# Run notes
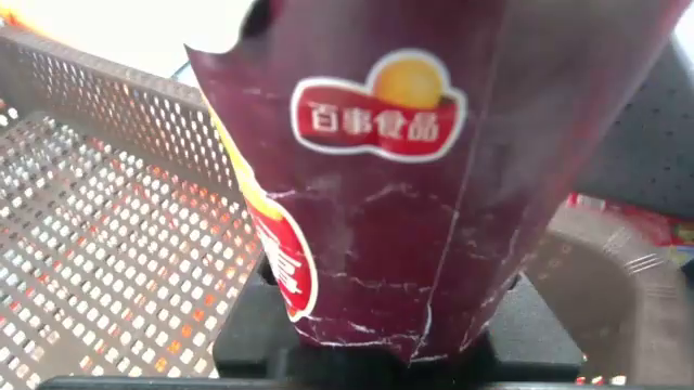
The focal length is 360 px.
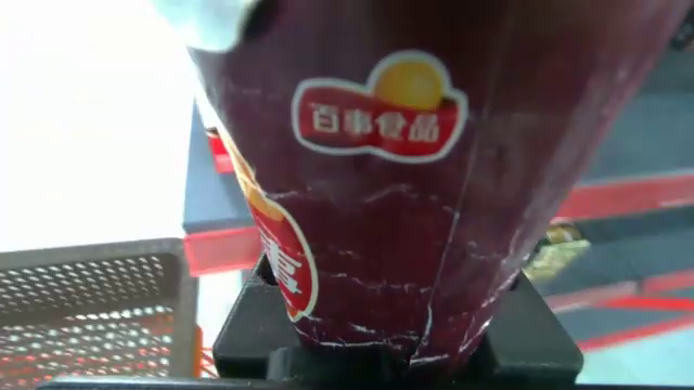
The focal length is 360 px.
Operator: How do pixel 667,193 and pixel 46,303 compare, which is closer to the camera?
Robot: Pixel 46,303
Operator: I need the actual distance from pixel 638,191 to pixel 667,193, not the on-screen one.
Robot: 2.1 inches
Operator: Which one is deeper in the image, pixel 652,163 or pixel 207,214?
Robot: Pixel 652,163
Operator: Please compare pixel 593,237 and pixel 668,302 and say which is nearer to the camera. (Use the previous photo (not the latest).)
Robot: Pixel 668,302
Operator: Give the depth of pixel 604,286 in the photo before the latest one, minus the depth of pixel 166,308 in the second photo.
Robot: -9.2 inches
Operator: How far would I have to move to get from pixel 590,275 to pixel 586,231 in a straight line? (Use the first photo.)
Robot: 0.8 inches
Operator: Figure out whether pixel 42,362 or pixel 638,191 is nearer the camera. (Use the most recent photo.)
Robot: Pixel 42,362
